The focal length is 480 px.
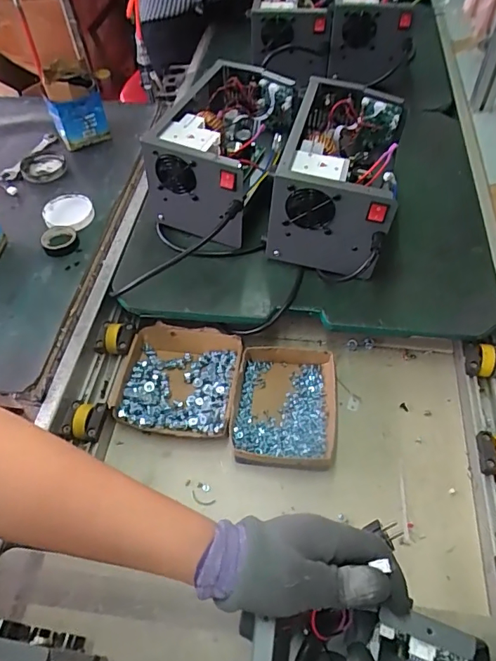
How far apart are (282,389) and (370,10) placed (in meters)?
0.827

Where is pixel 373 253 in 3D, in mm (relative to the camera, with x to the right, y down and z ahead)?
(174, -107, 658)

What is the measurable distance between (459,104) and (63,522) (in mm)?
1110

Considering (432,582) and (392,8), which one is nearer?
(432,582)

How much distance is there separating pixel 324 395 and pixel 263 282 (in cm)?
19.9

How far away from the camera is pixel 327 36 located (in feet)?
3.369

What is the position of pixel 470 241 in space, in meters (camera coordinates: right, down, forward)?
(0.361, -0.144, 0.772)

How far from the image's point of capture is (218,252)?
2.586 ft

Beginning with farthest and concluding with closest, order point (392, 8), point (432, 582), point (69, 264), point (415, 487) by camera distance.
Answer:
point (392, 8)
point (69, 264)
point (415, 487)
point (432, 582)

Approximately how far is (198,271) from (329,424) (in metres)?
0.317

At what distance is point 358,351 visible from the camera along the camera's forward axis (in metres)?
0.764

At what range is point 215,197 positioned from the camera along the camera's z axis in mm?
726

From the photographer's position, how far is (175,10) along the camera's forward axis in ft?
4.400

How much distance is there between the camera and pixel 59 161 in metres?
0.938

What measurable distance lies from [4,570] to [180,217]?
548 millimetres

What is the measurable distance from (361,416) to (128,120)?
2.630ft

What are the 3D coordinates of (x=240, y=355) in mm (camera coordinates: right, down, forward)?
(-11, 38, 725)

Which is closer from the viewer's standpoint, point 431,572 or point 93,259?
point 431,572

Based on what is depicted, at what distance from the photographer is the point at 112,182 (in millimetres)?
927

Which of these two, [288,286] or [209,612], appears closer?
[209,612]

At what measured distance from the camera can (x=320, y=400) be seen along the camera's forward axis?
2.311ft

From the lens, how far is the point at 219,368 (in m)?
0.737

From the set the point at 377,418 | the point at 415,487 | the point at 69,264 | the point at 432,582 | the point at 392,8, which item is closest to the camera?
the point at 432,582
